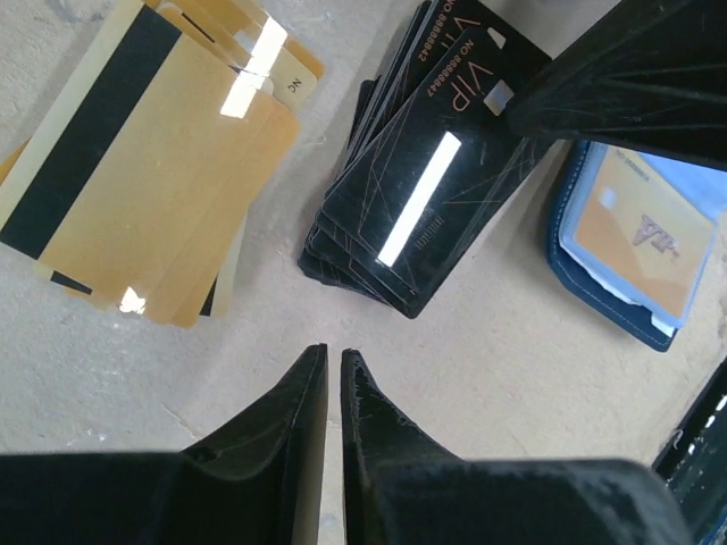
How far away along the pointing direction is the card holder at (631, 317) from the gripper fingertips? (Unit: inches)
The fingertips would draw level with the card holder at (631, 317) after a forward move of 2.4 inches.
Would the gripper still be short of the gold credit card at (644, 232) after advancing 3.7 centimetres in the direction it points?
yes
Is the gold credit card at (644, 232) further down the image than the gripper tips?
No.
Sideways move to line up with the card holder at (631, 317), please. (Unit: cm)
The lateral offset of the card holder at (631, 317) from the gripper fingertips is 14.0 centimetres right.
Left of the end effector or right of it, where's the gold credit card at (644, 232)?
Relative to the gripper, the gold credit card at (644, 232) is on the right.
